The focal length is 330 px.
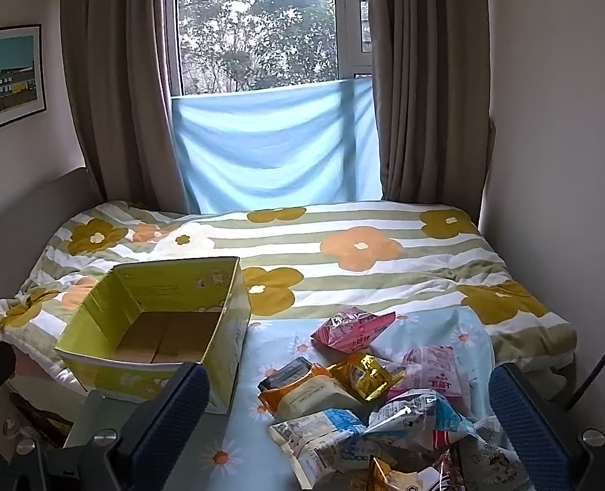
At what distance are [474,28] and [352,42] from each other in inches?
23.14

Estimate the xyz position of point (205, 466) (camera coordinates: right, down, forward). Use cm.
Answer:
(-14.3, 29.4, 36.6)

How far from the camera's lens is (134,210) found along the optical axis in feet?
5.25

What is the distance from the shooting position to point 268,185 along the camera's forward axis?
1782 mm

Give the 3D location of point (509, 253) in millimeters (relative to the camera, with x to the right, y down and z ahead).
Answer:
(843, 21, 1171)

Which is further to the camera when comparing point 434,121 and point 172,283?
point 434,121

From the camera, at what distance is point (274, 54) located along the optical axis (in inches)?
58.75

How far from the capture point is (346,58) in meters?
1.45

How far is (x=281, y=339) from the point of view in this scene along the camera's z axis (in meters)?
0.58

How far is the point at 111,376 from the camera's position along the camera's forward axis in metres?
0.41

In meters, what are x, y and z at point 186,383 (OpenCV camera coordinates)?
(-0.040, 0.044, 0.098)

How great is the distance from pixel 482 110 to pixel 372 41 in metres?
0.58

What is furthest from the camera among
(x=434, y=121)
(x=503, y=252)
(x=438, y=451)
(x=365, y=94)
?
(x=365, y=94)

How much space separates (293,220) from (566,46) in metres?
1.23

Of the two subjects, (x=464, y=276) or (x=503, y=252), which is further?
(x=503, y=252)

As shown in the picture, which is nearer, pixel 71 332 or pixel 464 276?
pixel 71 332

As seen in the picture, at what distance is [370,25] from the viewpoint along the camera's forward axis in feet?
3.97

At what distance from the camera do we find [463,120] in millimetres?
1323

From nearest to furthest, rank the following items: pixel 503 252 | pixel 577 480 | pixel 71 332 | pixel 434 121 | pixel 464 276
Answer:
1. pixel 577 480
2. pixel 71 332
3. pixel 464 276
4. pixel 503 252
5. pixel 434 121

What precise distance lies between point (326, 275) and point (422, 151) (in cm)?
81.8

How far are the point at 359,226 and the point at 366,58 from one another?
0.87 meters

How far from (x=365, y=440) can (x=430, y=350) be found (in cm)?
17.6

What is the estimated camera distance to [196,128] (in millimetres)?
1660
